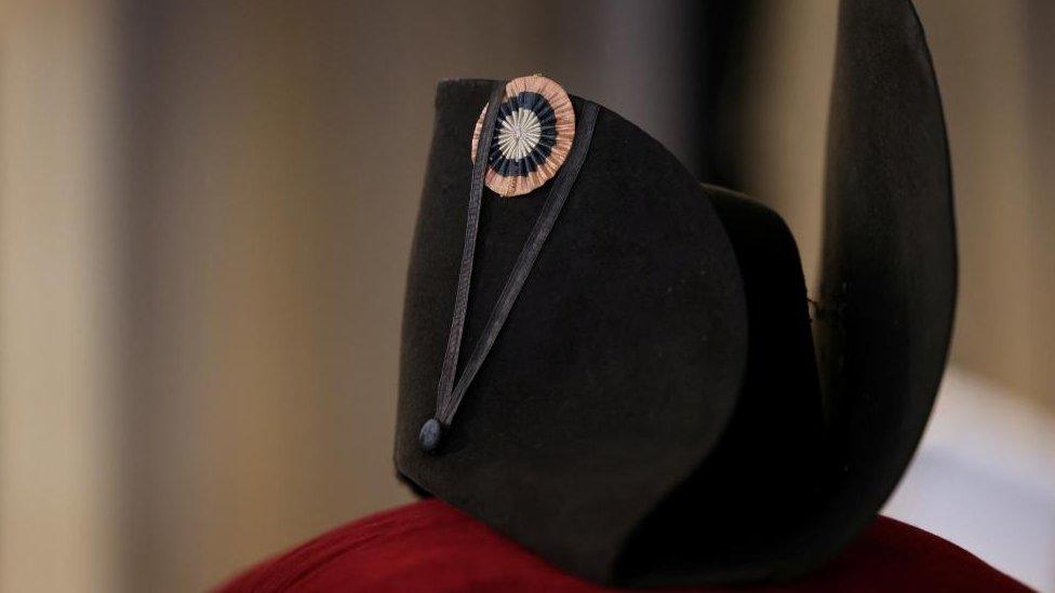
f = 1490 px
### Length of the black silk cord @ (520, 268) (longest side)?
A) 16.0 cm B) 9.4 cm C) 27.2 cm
A

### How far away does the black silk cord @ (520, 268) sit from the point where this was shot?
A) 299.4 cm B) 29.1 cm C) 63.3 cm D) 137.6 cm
C

